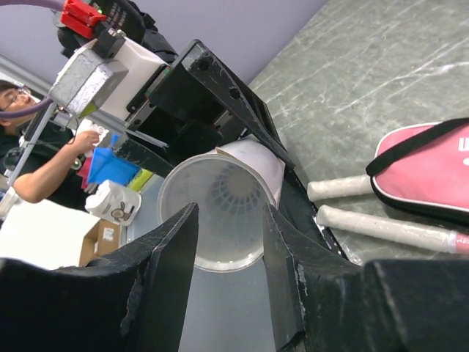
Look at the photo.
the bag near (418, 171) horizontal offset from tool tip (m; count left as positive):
-0.20
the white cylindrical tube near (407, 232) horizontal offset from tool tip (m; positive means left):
-0.19
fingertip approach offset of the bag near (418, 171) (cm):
13
